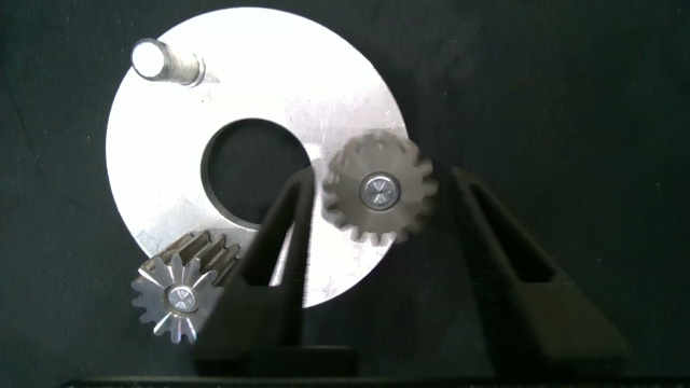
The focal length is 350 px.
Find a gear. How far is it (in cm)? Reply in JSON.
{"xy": [380, 184], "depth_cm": 12.2}
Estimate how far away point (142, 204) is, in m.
0.162
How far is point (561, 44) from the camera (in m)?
0.142
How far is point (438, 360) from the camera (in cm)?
18.5
